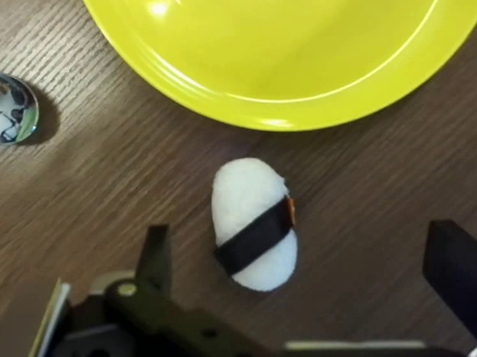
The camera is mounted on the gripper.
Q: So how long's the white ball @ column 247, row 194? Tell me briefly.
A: 5.7 cm, roughly.
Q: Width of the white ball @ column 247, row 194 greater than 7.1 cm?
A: No.
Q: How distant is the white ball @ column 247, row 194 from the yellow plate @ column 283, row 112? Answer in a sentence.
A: That's roughly 4.1 cm.
